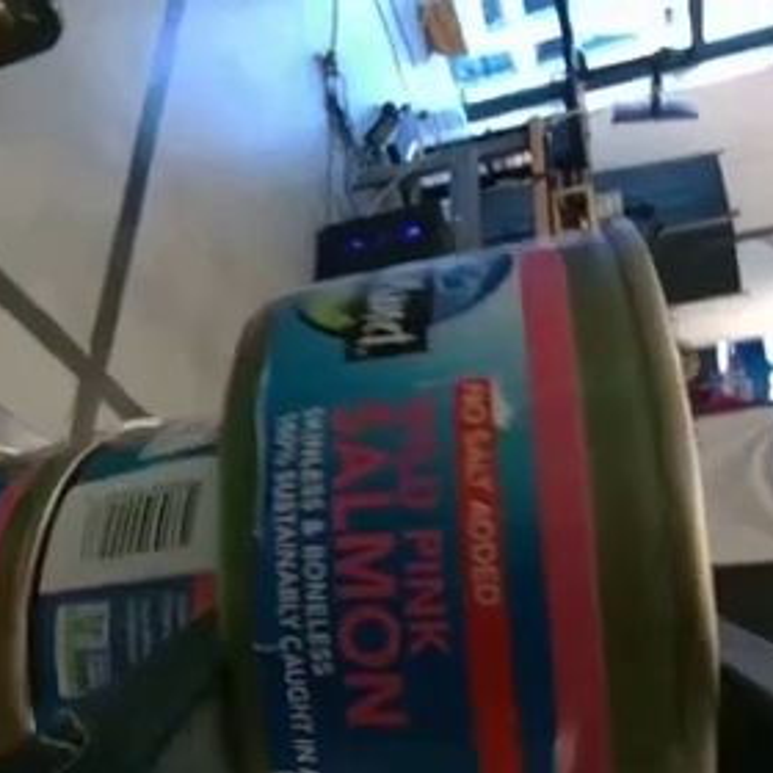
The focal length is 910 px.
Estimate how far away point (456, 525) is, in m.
0.082
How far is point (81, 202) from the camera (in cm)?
196.0
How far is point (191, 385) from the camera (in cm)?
233.1
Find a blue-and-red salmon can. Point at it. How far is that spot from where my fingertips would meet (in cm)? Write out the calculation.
Where the fingertips would meet: at (469, 644), depth ≈ 10.9 cm
Blue-and-red salmon can: at (465, 597), depth ≈ 8.2 cm
Forward = object depth − fingertip depth = 8.2 − 10.9 = -2.7 cm
Right of the fingertips ≈ -0.3 cm
Down from the fingertips ≈ -0.9 cm
Straight-line distance = √(forward² + right² + down²) = √((-2.7)² + (-0.3)² + (-0.9)²) = 2.9 cm
